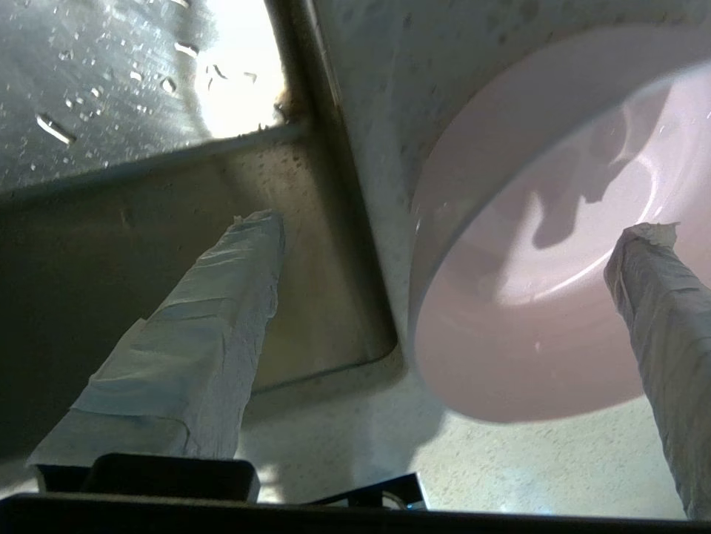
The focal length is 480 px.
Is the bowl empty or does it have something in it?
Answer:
Empty
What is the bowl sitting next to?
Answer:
A metal sink
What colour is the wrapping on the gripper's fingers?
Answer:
Light grey
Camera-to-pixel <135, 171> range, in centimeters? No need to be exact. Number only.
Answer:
35
